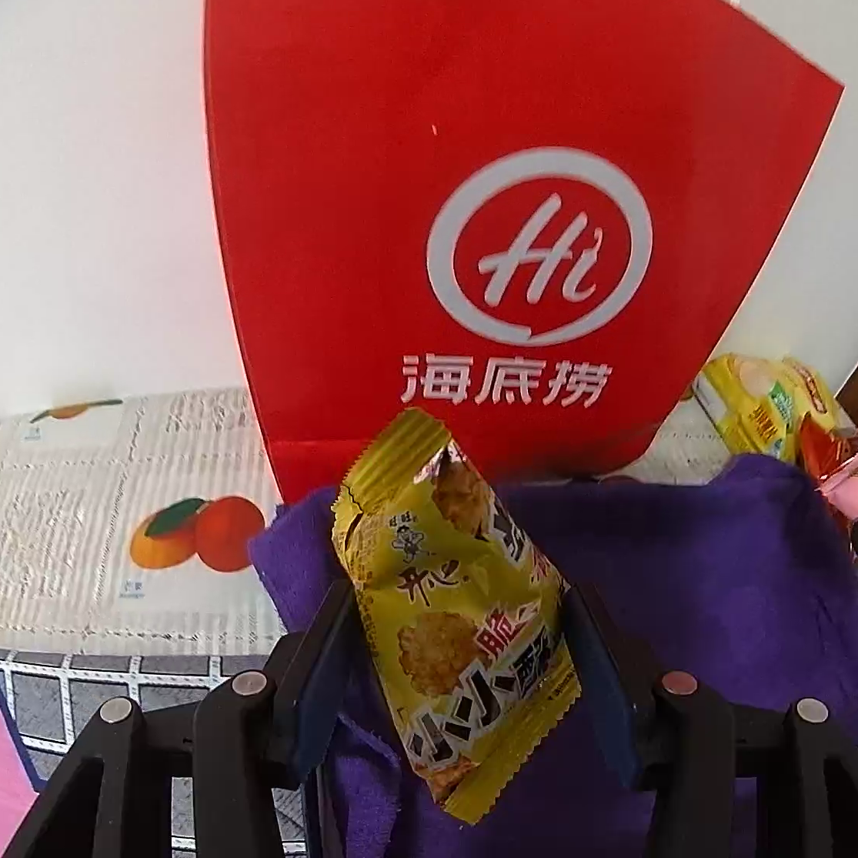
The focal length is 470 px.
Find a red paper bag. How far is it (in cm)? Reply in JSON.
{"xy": [507, 178], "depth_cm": 12.6}
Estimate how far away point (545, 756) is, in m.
0.180
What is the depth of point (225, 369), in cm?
29.2
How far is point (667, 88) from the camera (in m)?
0.101
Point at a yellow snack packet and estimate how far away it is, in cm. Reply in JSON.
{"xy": [755, 400], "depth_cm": 31.7}
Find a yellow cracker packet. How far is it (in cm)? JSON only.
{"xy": [455, 591], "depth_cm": 9.4}
